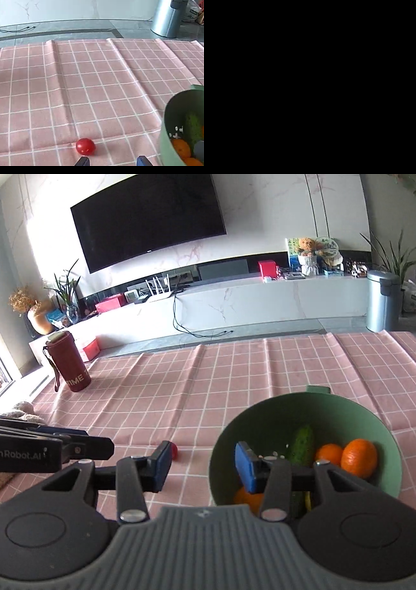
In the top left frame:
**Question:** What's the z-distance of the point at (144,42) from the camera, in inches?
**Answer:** 24.2 in

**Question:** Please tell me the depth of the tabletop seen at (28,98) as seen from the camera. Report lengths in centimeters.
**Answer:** 37.7 cm

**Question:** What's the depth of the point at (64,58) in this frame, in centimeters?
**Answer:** 49.5 cm

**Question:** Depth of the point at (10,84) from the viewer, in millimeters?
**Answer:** 402 mm

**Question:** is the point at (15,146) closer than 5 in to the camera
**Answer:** nope

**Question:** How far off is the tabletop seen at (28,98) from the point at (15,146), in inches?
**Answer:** 4.3 in

